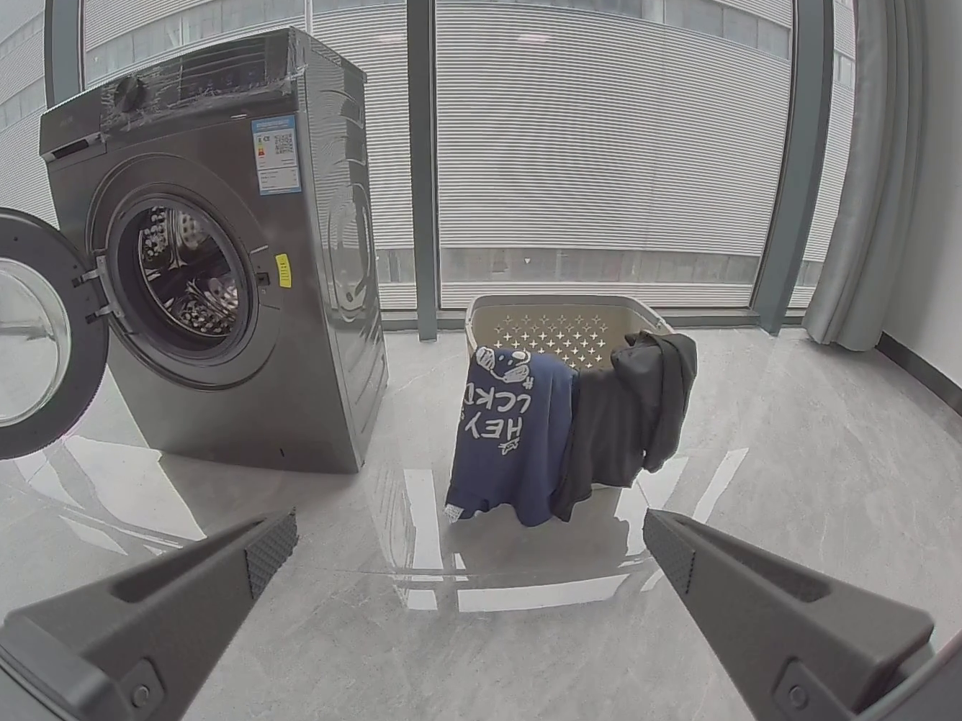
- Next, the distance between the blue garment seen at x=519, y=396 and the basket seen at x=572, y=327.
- Estimated: 0.318 metres.
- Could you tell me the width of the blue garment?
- 0.183 metres
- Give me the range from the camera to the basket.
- Somewhere near 0.824 metres.
